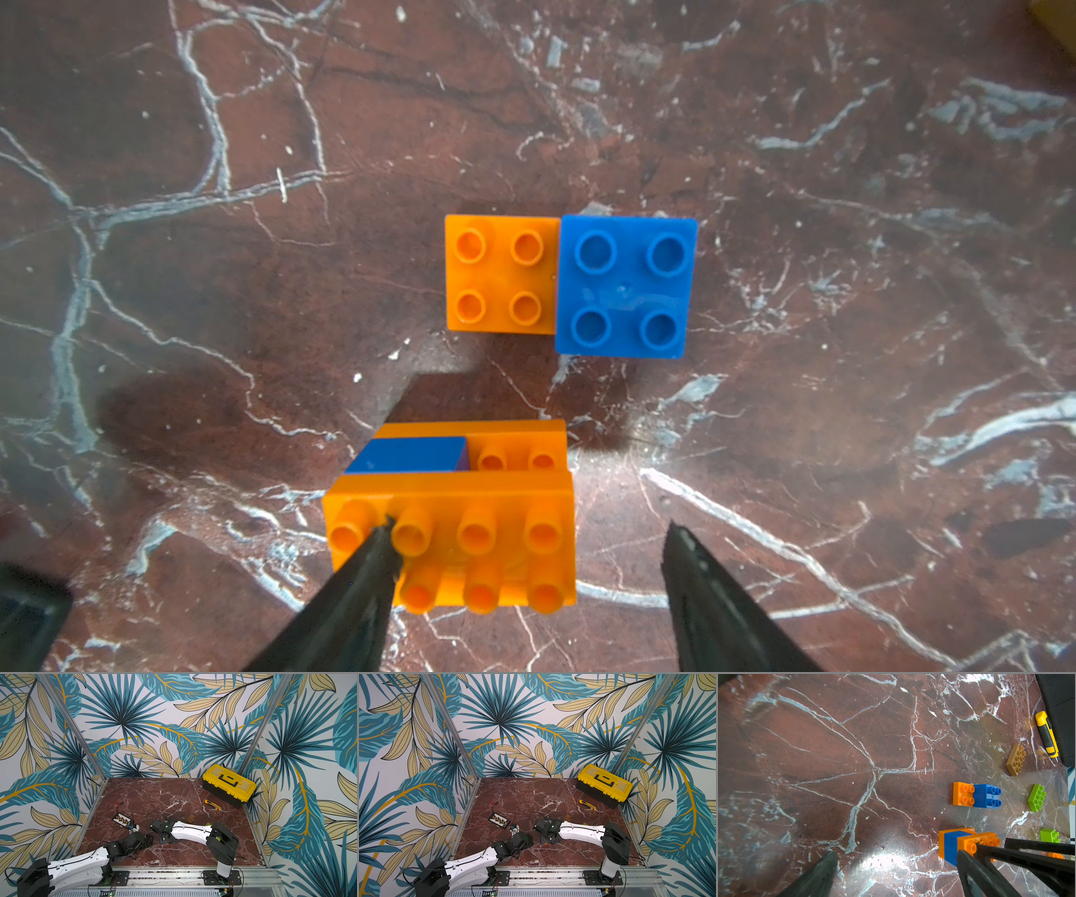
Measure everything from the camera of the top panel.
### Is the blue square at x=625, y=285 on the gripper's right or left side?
Right for the blue square at x=625, y=285.

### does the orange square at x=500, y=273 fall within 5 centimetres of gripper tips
No.

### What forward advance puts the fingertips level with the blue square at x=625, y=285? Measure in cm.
The blue square at x=625, y=285 is 2.3 centimetres ahead.

